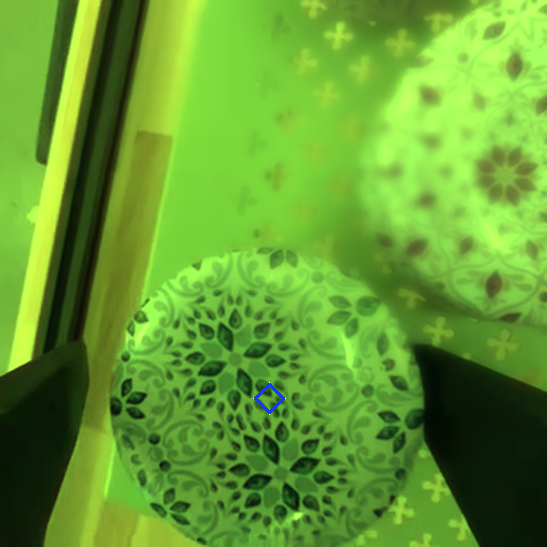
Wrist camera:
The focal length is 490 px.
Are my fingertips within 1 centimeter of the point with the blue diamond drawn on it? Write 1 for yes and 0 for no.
0
